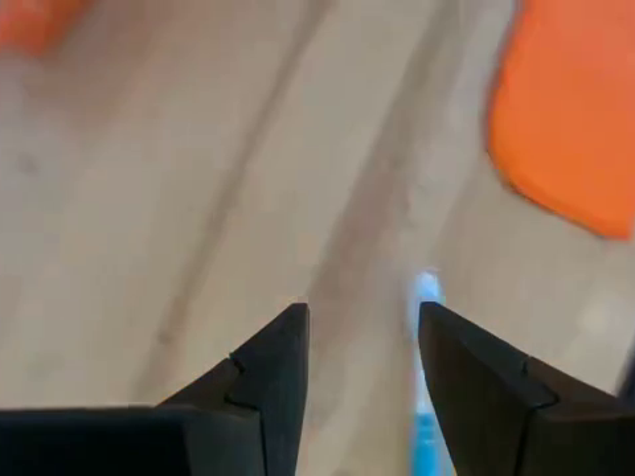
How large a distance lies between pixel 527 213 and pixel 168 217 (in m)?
0.161

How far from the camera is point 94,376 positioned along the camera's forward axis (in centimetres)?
15.7

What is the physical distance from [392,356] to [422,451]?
0.048 metres

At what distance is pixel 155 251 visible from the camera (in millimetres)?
160

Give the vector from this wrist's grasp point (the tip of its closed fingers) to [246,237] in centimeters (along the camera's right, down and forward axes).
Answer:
(-3.9, -2.0, 5.9)

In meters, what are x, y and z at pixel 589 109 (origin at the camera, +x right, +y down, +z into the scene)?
(0.131, -0.062, 0.204)

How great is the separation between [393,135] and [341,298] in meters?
0.072

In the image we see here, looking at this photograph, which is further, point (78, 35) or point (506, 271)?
point (506, 271)

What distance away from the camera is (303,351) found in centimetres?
8.7

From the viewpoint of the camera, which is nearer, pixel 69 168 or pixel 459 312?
pixel 69 168

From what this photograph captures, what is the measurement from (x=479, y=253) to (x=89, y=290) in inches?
6.44

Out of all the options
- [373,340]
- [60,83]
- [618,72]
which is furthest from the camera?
[618,72]

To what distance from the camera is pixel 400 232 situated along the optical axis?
0.186 m

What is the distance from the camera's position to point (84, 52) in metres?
0.148

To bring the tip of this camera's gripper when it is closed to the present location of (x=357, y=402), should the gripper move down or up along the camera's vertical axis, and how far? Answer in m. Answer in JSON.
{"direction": "down", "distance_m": 0.052}

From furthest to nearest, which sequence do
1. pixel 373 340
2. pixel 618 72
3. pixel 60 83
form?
pixel 618 72
pixel 373 340
pixel 60 83

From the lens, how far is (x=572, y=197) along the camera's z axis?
20.6 cm

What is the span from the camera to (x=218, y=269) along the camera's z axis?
0.546 ft

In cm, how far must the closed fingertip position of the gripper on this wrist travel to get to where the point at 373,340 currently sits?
8.2

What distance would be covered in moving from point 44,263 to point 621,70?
268 millimetres

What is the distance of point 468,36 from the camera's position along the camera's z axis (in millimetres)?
187

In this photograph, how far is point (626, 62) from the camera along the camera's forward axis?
8.19 inches

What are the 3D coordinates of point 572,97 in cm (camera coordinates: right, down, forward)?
(12.1, -6.7, 20.0)

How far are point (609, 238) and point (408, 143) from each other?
0.124 meters

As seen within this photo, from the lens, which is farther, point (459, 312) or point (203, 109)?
point (459, 312)

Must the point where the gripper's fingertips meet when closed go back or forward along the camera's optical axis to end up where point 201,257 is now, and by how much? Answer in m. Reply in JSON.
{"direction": "forward", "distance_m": 0.055}

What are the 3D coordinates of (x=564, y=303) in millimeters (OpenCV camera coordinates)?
(125, 33, 213)
